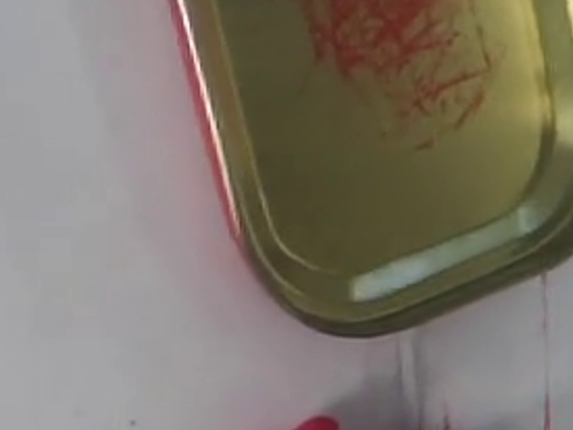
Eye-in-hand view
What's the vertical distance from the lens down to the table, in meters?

0.153 m.

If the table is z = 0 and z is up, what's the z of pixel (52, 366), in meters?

0.000 m.

